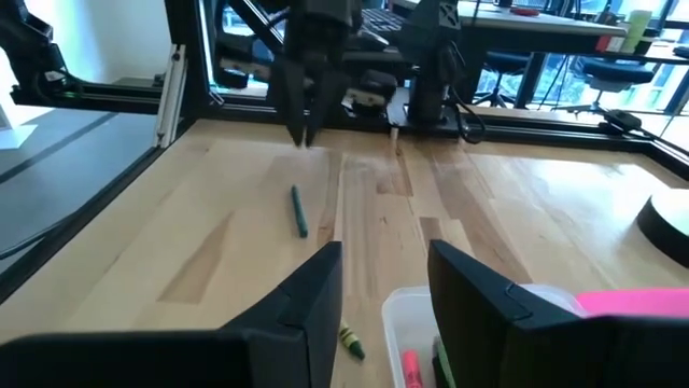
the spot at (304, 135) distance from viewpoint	12.5in
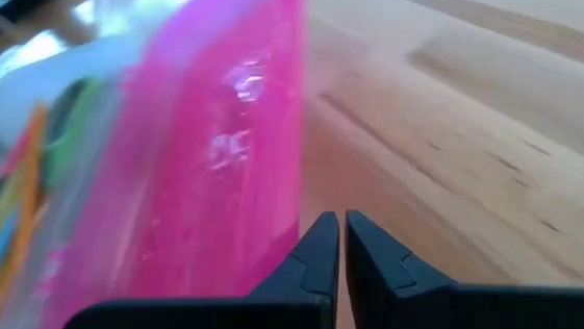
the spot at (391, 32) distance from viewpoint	8.0in
